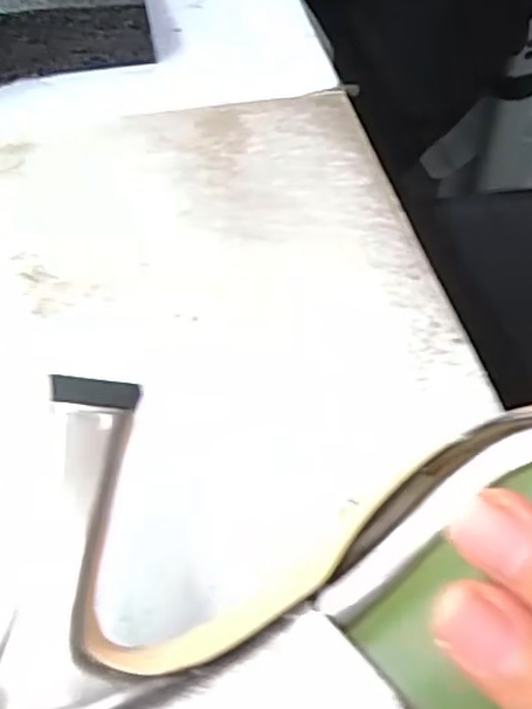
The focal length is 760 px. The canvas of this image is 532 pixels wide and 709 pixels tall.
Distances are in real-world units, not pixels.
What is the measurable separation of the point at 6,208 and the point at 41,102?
0.199 ft

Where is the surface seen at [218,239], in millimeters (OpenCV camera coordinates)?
(-17, -43, 285)

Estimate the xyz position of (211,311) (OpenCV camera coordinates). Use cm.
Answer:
(-1.8, -1.5, 26.9)

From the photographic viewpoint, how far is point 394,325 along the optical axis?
10.28 inches

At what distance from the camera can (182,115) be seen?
0.320 meters

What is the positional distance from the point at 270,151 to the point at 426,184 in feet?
2.473

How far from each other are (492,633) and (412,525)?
37 mm

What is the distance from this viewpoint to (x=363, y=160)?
304 millimetres

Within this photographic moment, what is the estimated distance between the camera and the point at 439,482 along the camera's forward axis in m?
0.174

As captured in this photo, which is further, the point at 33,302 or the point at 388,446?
the point at 33,302

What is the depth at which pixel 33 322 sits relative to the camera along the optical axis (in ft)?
0.892

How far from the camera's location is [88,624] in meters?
0.175

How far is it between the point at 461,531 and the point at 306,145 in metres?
0.203

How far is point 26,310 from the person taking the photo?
0.275 metres

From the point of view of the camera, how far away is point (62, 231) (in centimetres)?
29.2

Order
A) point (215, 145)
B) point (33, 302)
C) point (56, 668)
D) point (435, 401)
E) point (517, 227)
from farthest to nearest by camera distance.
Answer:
point (517, 227), point (215, 145), point (33, 302), point (435, 401), point (56, 668)

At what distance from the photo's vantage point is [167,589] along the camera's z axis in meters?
0.225

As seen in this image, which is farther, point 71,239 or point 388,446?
point 71,239

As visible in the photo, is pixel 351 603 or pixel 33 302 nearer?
pixel 351 603

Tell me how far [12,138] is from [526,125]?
2.730 feet

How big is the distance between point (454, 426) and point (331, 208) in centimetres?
10.0

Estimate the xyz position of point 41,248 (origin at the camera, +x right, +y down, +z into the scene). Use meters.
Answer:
(-0.081, -0.040, 0.288)

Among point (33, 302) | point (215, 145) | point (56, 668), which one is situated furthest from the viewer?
point (215, 145)
